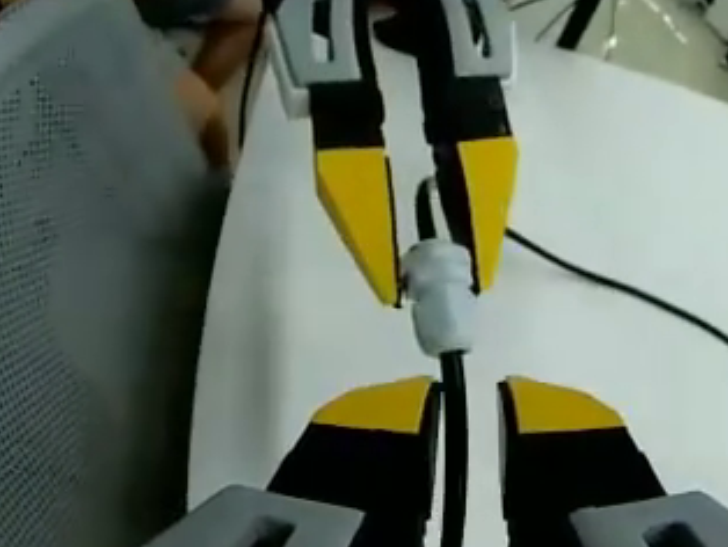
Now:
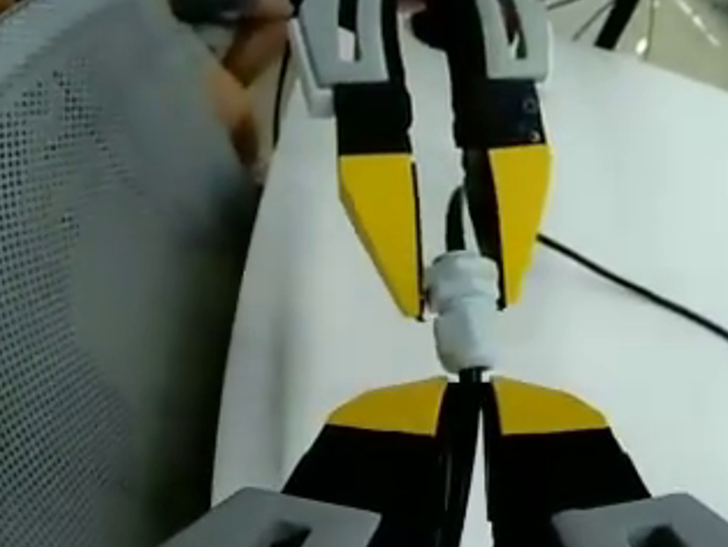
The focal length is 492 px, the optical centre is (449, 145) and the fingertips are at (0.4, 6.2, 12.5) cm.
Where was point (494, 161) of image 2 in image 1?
[464, 153]
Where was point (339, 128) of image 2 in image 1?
[315, 125]
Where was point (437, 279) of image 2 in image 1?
[413, 266]
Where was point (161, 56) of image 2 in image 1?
[132, 62]
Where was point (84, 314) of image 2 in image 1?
[62, 315]
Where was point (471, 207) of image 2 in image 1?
[442, 197]
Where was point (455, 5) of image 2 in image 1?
[423, 8]
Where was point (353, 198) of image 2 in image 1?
[330, 191]
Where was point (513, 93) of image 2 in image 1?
[480, 90]
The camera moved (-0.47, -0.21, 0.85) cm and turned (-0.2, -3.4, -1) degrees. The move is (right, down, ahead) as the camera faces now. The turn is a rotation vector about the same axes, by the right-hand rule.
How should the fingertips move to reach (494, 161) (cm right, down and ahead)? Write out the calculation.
In image 1: (464, 153)
Lens distortion: small
Corrected for the turn = (464, 153) rotated by (0.2, 3.4, 1) degrees = (493, 152)
Parallax in y = 152 - 161 = -9 px, too small to triangulate
Depth ~ 14.8 cm
Right of the camera = (x - centre x) * depth / focal length = (494 - 449) * 14.8 / 492 = 1.4 cm
Down from the camera = (y - centre y) * depth / focal length = (161 - 145) * 14.8 / 492 = 0.5 cm
Offset = (right, down, depth) - fingertips = (1.4, 0.5, 14.8) - (0.4, 6.2, 12.5) = (1.0, -5.7, 2.3) cm
Is that point where the fingertips would close? no
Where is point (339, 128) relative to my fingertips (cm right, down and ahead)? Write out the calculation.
In image 1: (315, 125)
Lens distortion: small
Corrected for the turn = (315, 125) rotated by (0.2, 3.4, 1) degrees = (346, 122)
Parallax in x = 346 - 339 = 7 px, too small to triangulate
Depth ~ 13.8 cm
Right of the camera = (x - centre x) * depth / focal length = (339 - 449) * 13.8 / 492 = -3.1 cm
Down from the camera = (y - centre y) * depth / focal length = (128 - 145) * 13.8 / 492 = -0.5 cm
Offset = (right, down, depth) - fingertips = (-3.1, -0.5, 13.8) - (0.4, 6.2, 12.5) = (-3.5, -6.7, 1.3) cm
Is that point where the fingertips would close? no
